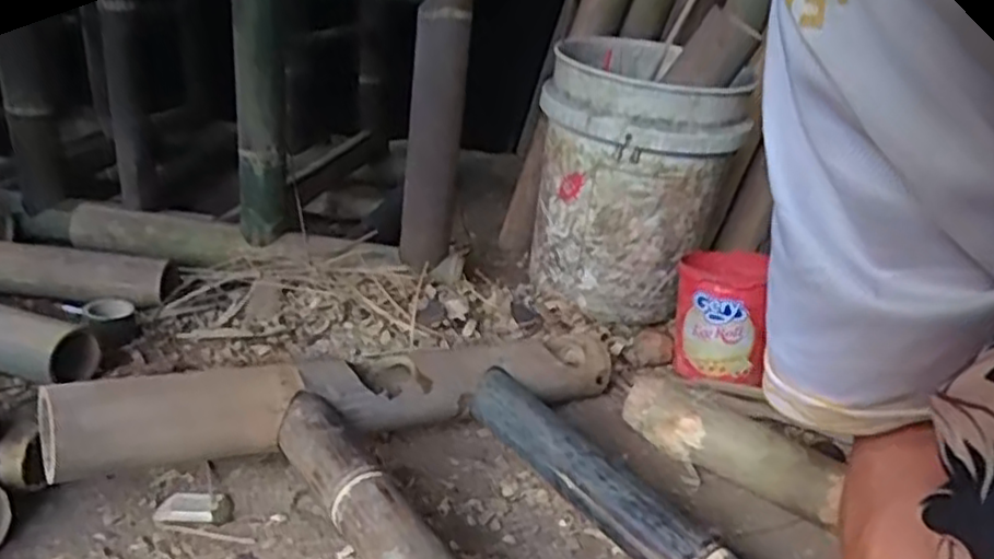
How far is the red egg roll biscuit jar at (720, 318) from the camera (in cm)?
104.9
